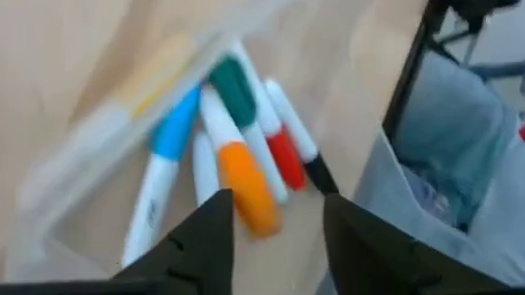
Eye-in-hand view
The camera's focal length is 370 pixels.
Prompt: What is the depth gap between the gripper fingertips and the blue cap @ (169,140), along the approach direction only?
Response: About 45mm

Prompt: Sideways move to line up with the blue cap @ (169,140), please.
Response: 43mm to the left

